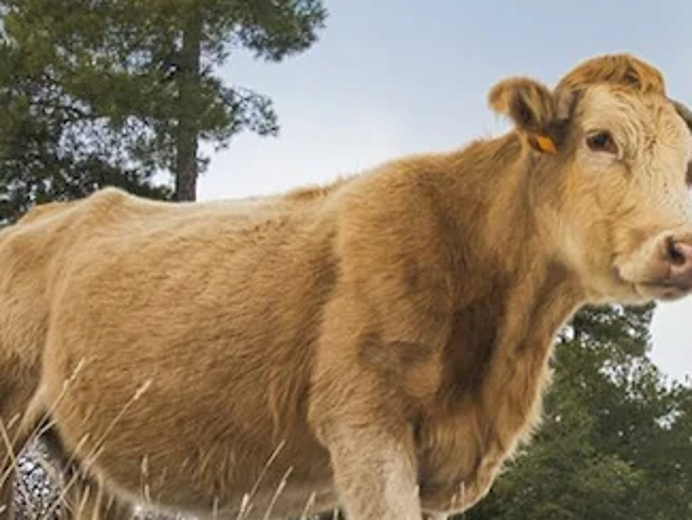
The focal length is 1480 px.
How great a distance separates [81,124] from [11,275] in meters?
11.2

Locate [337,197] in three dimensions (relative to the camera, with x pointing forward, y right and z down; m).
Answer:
(6.00, -0.03, -0.25)

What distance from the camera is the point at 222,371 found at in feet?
18.7

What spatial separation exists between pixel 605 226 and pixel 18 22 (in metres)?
14.4

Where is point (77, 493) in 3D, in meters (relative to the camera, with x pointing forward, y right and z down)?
(6.69, -1.18, 1.04)

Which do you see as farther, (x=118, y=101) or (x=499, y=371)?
(x=118, y=101)

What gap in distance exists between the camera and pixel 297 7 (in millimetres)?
18050

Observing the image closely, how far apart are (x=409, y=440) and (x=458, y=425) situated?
25 cm

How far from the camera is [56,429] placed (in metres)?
6.74

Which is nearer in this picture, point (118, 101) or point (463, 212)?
point (463, 212)

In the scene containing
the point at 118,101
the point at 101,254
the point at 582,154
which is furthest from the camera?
the point at 118,101

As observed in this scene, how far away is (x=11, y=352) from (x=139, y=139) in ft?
36.9

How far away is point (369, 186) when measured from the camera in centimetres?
584

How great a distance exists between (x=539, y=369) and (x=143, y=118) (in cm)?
1237

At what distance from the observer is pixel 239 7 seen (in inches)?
681

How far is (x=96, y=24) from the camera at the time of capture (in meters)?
17.9

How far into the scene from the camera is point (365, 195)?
5.79 m

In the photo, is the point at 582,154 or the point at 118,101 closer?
the point at 582,154

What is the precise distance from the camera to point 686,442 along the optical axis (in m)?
24.2

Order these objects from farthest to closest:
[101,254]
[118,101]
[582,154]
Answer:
1. [118,101]
2. [101,254]
3. [582,154]

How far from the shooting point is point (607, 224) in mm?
5156

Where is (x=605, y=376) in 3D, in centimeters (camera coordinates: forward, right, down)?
(2386, 425, 189)

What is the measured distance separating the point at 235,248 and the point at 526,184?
1.26 metres
